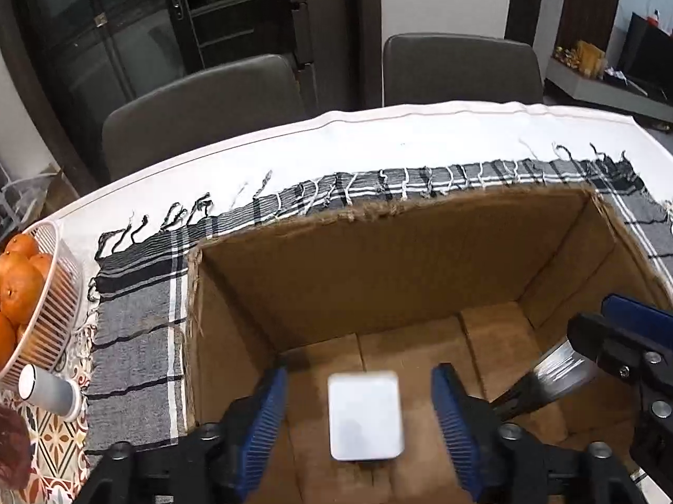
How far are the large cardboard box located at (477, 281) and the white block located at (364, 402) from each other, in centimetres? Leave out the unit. 11.6
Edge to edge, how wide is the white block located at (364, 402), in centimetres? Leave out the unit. 4.6
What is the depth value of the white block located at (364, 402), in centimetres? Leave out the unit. 19.8
